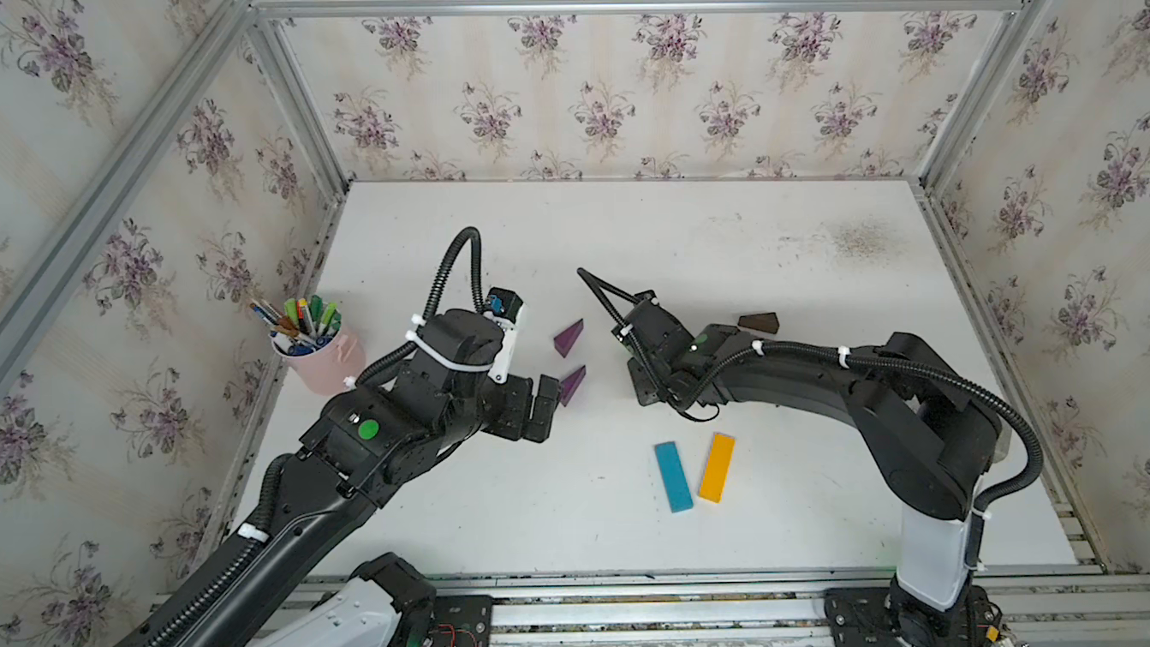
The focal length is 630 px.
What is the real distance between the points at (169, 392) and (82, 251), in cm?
25.9
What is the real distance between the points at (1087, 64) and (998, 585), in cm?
71.3
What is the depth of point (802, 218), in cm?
118.0
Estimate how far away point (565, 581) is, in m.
0.802
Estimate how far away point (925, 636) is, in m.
0.652
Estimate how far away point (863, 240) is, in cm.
114.1
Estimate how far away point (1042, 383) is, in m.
0.991
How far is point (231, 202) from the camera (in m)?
0.939
